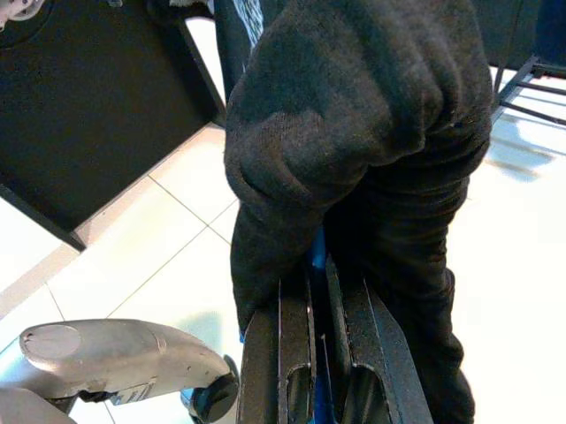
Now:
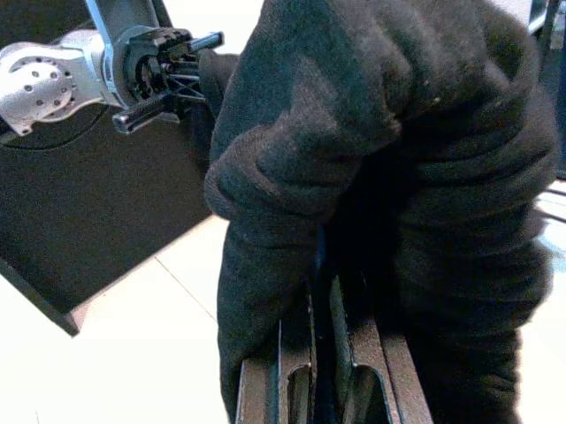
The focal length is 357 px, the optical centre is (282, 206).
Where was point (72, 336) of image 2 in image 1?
[81, 251]
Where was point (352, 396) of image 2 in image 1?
on the gripper
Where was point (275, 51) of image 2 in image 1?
moved
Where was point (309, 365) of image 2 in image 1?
on the gripper
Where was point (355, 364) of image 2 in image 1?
on the gripper
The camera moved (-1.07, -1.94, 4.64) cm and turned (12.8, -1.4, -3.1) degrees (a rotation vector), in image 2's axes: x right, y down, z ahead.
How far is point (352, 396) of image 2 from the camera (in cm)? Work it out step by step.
In image 1: it moves with the camera, so can't triangulate
Depth by eye ≈ 6.8 cm
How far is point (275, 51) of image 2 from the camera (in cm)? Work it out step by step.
In image 1: it moved, so can't triangulate
Depth by eye ≈ 7.1 cm
